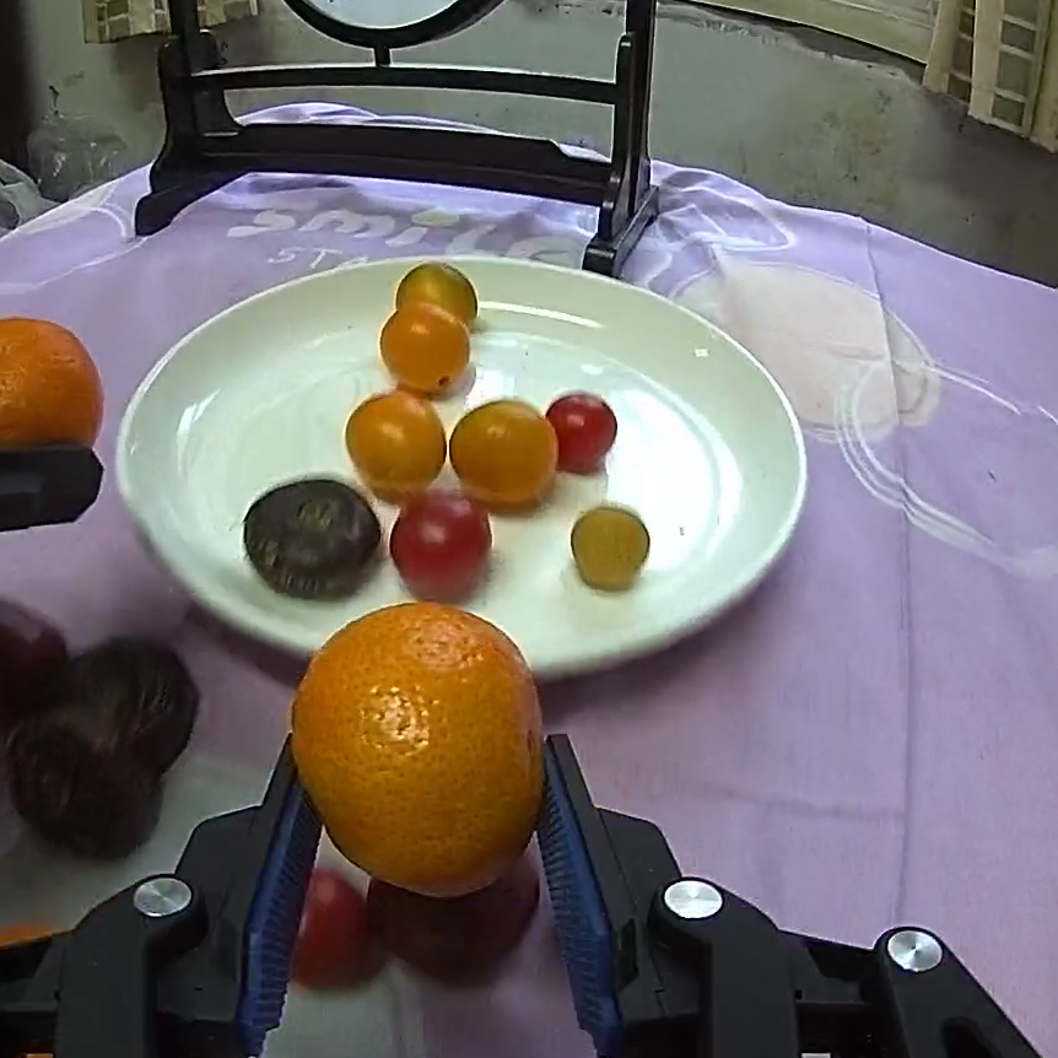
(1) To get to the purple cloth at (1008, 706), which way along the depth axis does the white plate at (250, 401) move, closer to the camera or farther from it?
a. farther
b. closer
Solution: b
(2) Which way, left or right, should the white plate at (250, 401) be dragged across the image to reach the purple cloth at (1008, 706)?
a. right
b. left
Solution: a
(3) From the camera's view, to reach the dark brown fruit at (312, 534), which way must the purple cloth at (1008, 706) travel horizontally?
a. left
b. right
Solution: a
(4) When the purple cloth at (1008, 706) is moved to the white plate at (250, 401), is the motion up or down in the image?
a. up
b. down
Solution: a
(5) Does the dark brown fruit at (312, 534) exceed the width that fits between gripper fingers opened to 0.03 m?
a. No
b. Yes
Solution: b
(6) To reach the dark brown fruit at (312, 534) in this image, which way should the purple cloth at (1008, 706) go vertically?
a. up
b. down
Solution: a
